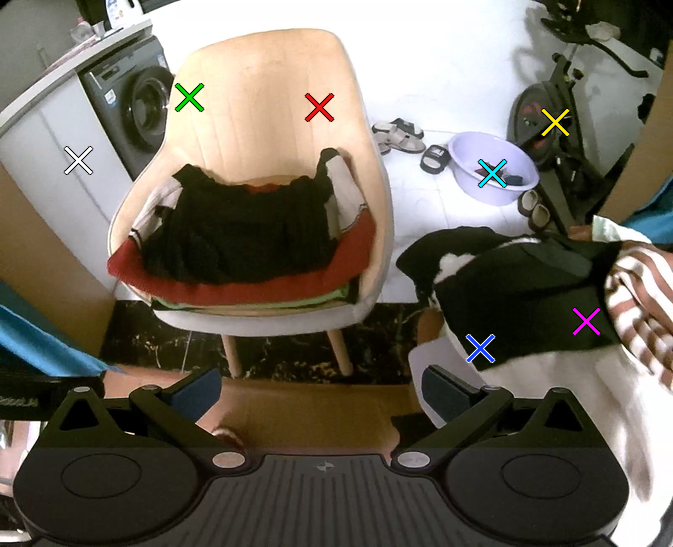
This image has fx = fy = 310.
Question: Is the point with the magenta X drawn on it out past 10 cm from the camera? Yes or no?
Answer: Yes.

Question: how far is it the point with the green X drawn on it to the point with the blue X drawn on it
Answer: 80.3 cm.

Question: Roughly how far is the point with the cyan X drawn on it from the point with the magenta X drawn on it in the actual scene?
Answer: 144.5 cm.

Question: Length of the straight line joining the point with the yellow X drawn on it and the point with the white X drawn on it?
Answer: 207.6 cm.

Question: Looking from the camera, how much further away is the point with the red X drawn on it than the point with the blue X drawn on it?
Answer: 27.5 cm.

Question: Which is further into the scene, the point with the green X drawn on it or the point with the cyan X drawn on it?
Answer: The point with the cyan X drawn on it.

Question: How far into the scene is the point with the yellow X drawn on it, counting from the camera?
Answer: 97.7 cm.

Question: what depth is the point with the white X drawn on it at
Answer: 92.8 cm.

